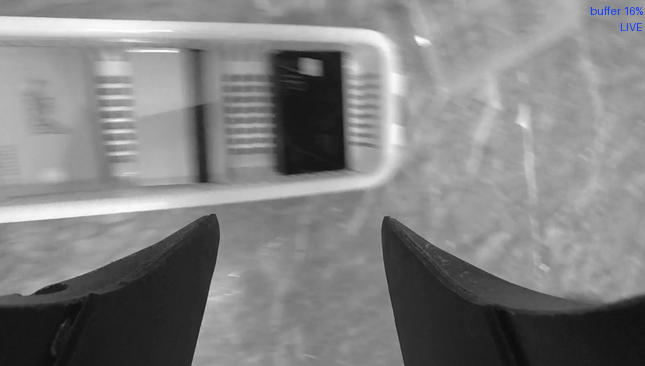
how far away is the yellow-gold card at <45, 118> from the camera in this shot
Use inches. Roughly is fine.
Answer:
8 inches
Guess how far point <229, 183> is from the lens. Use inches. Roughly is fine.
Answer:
9 inches
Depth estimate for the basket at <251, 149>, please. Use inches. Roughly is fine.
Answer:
10 inches
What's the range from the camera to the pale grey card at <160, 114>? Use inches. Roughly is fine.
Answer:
9 inches
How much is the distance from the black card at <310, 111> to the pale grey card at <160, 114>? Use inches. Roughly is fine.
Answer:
4 inches
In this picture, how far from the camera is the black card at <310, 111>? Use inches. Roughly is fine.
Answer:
10 inches
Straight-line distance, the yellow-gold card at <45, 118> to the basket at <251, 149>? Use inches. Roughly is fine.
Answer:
5 inches
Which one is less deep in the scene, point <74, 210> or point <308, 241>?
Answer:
point <74, 210>
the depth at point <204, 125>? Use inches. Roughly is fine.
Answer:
9 inches
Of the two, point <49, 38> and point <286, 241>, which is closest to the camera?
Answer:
point <49, 38>
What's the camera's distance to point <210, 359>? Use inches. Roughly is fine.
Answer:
11 inches
